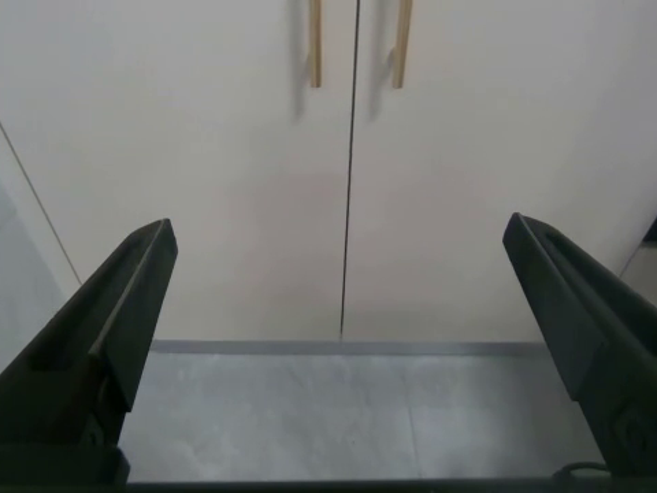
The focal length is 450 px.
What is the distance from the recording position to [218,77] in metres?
0.447

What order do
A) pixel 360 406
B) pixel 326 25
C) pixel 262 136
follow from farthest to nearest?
pixel 360 406 → pixel 262 136 → pixel 326 25

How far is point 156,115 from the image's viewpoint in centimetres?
47.3

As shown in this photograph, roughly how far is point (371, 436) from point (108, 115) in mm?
627

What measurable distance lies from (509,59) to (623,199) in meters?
0.252

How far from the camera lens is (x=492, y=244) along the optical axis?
0.605m

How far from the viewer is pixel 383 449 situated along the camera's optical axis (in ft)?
2.391

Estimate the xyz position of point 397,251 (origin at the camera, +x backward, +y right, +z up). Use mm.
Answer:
(-611, 94, -7)

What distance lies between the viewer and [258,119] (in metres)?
0.479

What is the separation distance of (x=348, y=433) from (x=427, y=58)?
596 millimetres

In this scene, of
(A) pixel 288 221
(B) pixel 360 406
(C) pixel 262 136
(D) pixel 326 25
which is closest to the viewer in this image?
(D) pixel 326 25

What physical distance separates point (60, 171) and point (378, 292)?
0.457 m

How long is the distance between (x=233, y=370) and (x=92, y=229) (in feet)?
1.249

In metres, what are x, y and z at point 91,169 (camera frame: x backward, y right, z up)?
(-0.514, -0.287, 0.093)

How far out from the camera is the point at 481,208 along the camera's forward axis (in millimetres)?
565

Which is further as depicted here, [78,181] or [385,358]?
[385,358]

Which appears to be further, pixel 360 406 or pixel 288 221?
pixel 360 406

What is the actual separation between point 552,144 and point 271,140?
1.043 ft

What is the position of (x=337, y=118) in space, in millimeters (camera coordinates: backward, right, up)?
(-481, 9, 139)

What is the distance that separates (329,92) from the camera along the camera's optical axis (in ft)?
1.512

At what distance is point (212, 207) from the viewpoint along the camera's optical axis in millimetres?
555

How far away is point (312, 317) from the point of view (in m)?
0.703

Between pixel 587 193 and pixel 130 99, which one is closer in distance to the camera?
pixel 130 99
